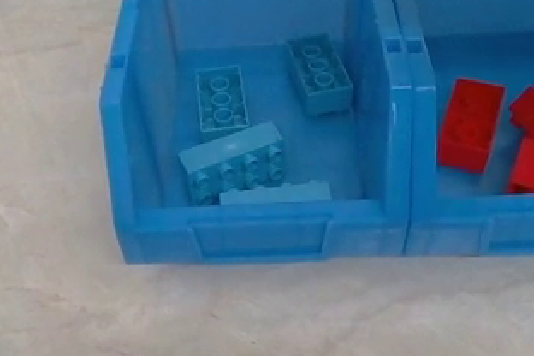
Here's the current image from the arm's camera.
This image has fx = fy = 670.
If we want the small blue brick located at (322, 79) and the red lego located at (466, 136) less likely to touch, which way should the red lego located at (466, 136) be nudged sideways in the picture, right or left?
right
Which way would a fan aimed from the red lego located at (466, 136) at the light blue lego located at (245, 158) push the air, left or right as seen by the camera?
left
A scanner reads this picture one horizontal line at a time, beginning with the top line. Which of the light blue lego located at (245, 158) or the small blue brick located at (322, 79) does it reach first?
the small blue brick
